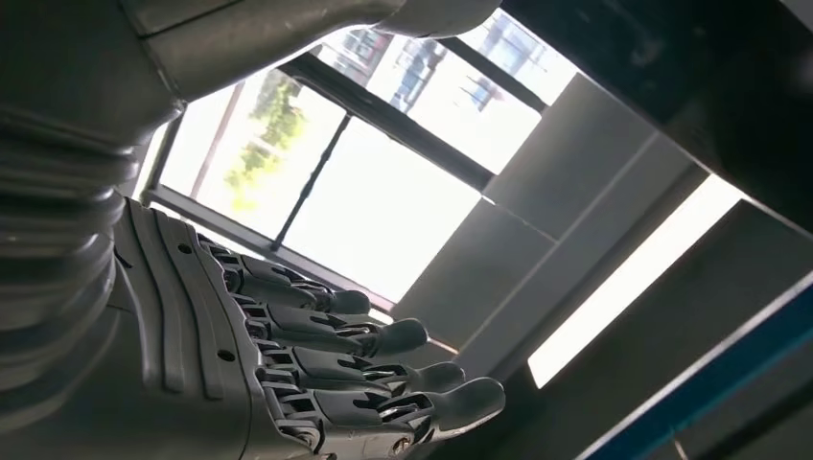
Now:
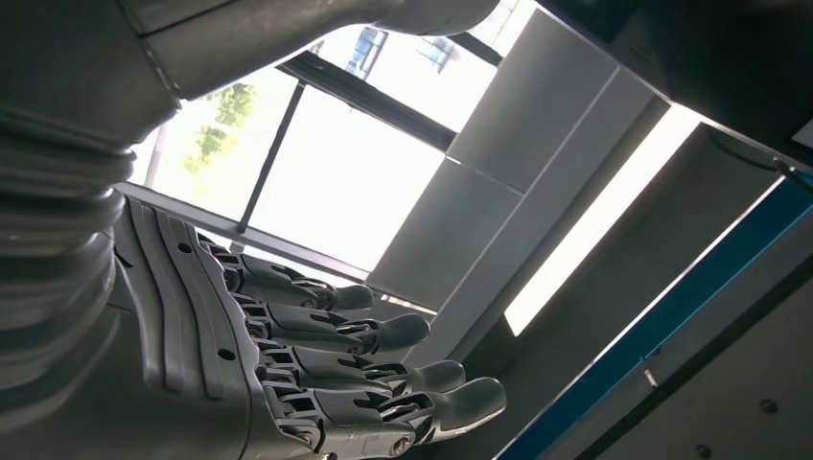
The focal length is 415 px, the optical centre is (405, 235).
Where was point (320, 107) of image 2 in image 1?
[363, 137]
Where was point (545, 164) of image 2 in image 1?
[582, 213]
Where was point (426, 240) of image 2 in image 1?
[453, 276]
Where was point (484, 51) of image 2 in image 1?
[529, 97]
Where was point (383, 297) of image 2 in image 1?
hidden
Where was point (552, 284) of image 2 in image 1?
[580, 337]
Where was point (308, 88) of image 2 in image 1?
[354, 119]
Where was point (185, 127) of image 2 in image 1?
[232, 143]
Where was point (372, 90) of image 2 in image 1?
[414, 125]
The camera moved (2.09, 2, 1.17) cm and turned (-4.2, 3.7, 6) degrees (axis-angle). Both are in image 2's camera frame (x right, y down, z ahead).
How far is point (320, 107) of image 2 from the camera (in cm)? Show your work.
In image 1: (363, 137)
Lens distortion: small
Corrected for the turn = (363, 137) rotated by (4.2, -3.7, -6) degrees = (323, 110)
Shift in x = 323 − 320 = 3 px, too small to triangulate
Depth by eye ≈ 264.0 cm
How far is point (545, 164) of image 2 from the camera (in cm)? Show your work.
In image 1: (582, 213)
Lens distortion: small
Corrected for the turn = (582, 213) rotated by (4.2, -3.7, -6) degrees = (548, 167)
Shift in x = 548 − 545 = 3 px, too small to triangulate
Depth by eye ≈ 265.3 cm
